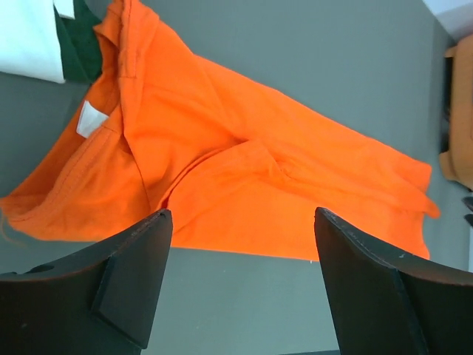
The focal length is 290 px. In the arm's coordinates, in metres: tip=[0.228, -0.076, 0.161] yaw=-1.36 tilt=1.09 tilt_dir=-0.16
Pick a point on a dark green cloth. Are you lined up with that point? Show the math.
Dark green cloth: pixel (80, 44)
Going straight down, the gripper lands at: (152, 211)
Gap right in the image: about -0.070 m
Gap up in the image: about 0.133 m
Image right, in the arm's axes = (cos(yaw), sin(yaw)) = (cos(-1.36), sin(-1.36)) = (0.209, -0.978)
Image up, in the arm's axes = (-sin(yaw), cos(yaw)) = (0.978, 0.209)
Move = gap right * image right + gap up * image up = -0.070 * (0.209, -0.978) + 0.133 * (0.978, 0.209) = (0.115, 0.096) m
Target = tip + move = (0.228, -0.076) + (0.115, 0.096) = (0.343, 0.020) m
Length of the move = sqrt(0.115^2 + 0.096^2) = 0.150 m
Lined up (within 0.02 m)? 0.150 >= 0.02, so no
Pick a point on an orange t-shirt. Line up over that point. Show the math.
Orange t-shirt: pixel (244, 155)
Going straight down, the gripper lands at: (152, 211)
Gap right in the image: about 0.086 m
Gap up in the image: about 0.057 m
Image right, in the arm's axes = (cos(yaw), sin(yaw)) = (cos(-1.36), sin(-1.36)) = (0.209, -0.978)
Image up, in the arm's axes = (-sin(yaw), cos(yaw)) = (0.978, 0.209)
Move = gap right * image right + gap up * image up = 0.086 * (0.209, -0.978) + 0.057 * (0.978, 0.209) = (0.074, -0.072) m
Target = tip + move = (0.228, -0.076) + (0.074, -0.072) = (0.302, -0.148) m
Length of the move = sqrt(0.074^2 + (-0.072)^2) = 0.103 m
Lined up to begin with (within 0.02 m)? 0.103 >= 0.02, so no
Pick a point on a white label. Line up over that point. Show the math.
White label: pixel (92, 119)
Going straight down, the gripper lands at: (152, 211)
Gap right in the image: about -0.058 m
Gap up in the image: about 0.075 m
Image right, in the arm's axes = (cos(yaw), sin(yaw)) = (cos(-1.36), sin(-1.36)) = (0.209, -0.978)
Image up, in the arm's axes = (-sin(yaw), cos(yaw)) = (0.978, 0.209)
Move = gap right * image right + gap up * image up = -0.058 * (0.209, -0.978) + 0.075 * (0.978, 0.209) = (0.061, 0.072) m
Target = tip + move = (0.228, -0.076) + (0.061, 0.072) = (0.289, -0.004) m
Length of the move = sqrt(0.061^2 + 0.072^2) = 0.094 m
Lined up to begin with (within 0.02 m)? 0.094 >= 0.02, so no
